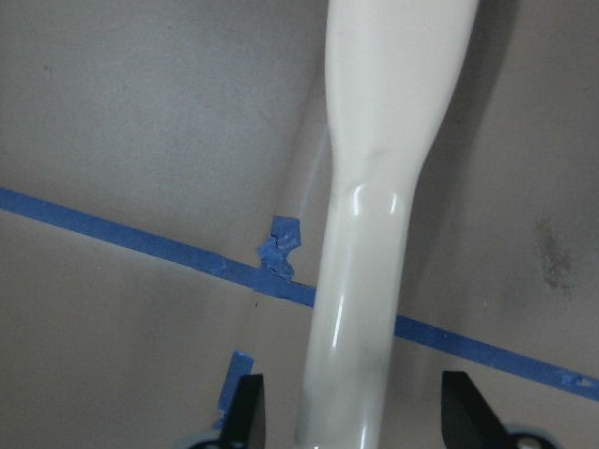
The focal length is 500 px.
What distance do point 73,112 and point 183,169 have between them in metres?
0.05

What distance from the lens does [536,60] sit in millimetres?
171

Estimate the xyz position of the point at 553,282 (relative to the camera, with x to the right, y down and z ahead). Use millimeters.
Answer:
(101, 23, 196)

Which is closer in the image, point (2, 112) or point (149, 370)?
point (2, 112)

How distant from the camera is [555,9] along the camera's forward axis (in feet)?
0.54

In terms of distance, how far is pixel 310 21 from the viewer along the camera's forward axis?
7.02 inches

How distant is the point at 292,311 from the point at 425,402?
0.238 ft

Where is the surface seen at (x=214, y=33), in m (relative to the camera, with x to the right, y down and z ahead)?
(-0.031, -0.071, 0.184)

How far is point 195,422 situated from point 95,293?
7.8 centimetres

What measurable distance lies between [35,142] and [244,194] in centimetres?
8.9

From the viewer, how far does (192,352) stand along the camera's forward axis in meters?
0.23

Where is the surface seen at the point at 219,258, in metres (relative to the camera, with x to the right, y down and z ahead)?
(-0.034, 0.014, 0.212)

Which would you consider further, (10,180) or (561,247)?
(10,180)

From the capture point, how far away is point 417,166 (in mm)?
135

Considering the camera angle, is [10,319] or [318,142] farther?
[10,319]

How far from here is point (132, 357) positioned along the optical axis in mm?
235

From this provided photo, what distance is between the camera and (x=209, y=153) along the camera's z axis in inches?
7.83

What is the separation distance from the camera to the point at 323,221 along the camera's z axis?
20.1 cm

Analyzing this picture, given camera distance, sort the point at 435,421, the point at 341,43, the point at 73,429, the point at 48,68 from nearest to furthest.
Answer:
the point at 341,43
the point at 48,68
the point at 435,421
the point at 73,429

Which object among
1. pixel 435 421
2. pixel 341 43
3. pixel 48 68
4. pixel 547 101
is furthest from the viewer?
pixel 435 421

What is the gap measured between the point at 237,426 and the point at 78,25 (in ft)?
0.52

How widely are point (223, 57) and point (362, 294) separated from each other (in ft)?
0.34

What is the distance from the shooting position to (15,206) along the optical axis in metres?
0.22
